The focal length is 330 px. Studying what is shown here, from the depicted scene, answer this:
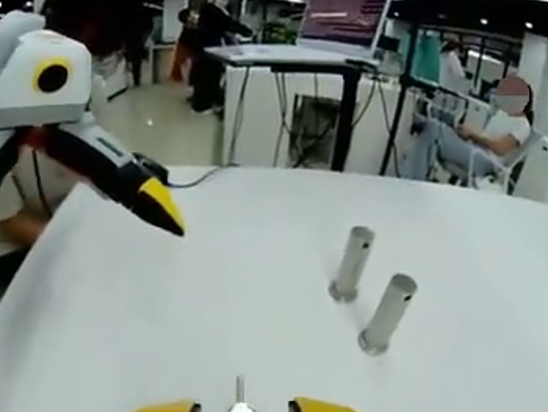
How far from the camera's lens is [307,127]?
2.326 metres

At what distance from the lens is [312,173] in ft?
1.664

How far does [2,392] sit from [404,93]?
190.4cm

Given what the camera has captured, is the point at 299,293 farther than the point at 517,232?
No

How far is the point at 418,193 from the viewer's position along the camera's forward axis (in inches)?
19.88

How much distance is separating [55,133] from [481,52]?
227.27 inches

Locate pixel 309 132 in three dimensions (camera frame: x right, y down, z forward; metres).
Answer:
(0.259, -0.533, 2.343)

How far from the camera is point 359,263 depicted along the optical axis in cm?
26.1

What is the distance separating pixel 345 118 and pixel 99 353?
72.5 centimetres

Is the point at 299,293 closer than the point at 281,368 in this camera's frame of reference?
No

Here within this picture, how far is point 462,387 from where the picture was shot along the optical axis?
0.662 feet

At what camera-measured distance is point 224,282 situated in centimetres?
27.6

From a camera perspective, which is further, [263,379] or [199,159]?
[199,159]

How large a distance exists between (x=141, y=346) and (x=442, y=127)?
209.9cm

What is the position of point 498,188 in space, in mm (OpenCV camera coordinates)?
(1405, -161, 1722)

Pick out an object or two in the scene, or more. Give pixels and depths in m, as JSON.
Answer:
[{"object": "cotter pin", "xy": [237, 393], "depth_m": 0.183}]

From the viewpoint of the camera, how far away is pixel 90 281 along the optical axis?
0.253m

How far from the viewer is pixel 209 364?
203 mm
